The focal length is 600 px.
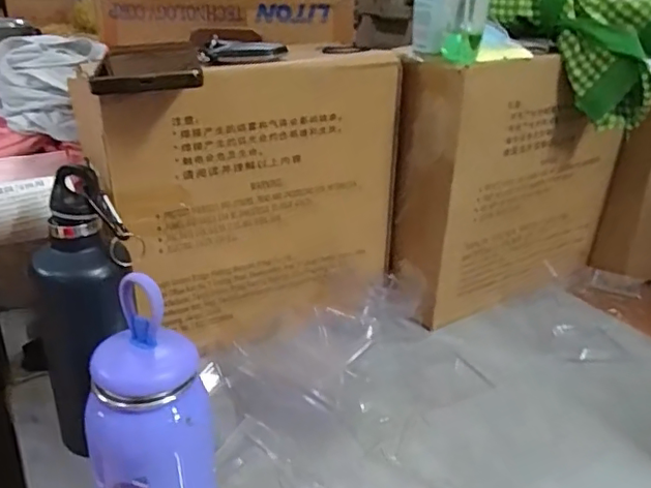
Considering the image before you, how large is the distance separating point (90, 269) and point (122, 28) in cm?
48.5

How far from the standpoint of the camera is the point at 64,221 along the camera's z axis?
1.317 ft

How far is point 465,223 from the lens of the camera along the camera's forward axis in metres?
0.62

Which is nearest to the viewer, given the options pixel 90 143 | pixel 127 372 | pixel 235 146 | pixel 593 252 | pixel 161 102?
pixel 127 372

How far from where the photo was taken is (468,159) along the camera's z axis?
581mm

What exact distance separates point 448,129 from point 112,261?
0.32 metres

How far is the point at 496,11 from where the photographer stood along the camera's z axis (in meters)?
0.63

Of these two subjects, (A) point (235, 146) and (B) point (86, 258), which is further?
(A) point (235, 146)

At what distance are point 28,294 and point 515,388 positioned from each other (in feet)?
1.70

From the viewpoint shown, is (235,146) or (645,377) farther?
(645,377)

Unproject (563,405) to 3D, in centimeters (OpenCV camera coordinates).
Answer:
(21.4, 14.6, 55.4)

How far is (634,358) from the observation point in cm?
63.1

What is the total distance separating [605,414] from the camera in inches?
21.53

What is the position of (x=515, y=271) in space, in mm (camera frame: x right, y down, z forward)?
(216, 32, 700)

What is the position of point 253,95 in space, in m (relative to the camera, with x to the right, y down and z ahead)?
(-0.063, -0.128, 0.516)

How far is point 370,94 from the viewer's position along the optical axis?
56.4 cm

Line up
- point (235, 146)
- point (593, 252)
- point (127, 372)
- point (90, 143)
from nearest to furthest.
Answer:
point (127, 372)
point (235, 146)
point (90, 143)
point (593, 252)

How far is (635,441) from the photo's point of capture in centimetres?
51.7

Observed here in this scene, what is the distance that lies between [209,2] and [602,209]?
543mm

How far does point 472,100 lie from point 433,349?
0.817 feet

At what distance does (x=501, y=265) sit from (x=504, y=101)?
0.615 feet

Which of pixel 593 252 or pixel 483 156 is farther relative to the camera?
pixel 593 252

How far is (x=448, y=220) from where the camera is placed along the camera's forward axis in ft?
1.97
